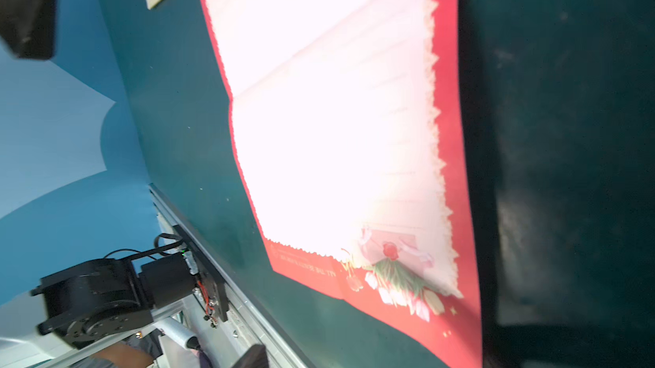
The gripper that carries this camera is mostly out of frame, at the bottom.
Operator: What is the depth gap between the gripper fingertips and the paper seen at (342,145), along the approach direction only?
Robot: The paper seen at (342,145): 1.9 inches.
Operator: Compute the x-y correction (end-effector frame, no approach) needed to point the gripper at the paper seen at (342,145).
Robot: 0.3 inches to the left and 2.4 inches up, then it's aligned.
